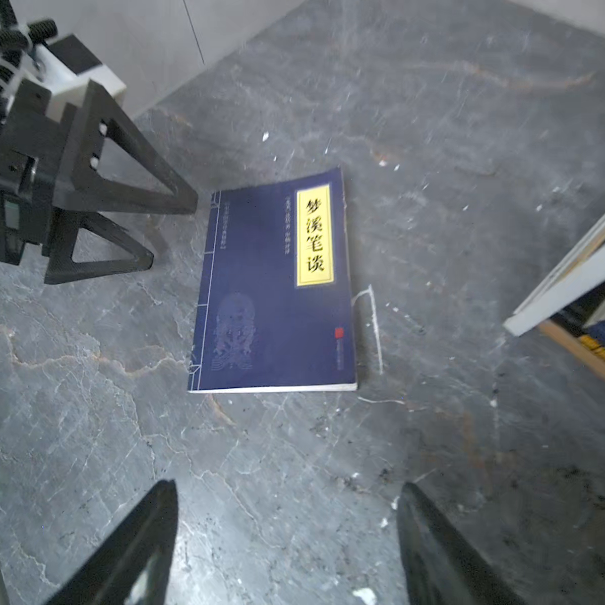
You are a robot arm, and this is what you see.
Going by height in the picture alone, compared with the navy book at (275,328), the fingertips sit lower.
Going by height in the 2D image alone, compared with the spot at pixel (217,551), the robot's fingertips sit higher.
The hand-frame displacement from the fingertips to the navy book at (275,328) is 5 mm to the left, 49 mm down and 169 mm forward.
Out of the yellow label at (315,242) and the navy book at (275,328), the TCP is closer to the navy book.
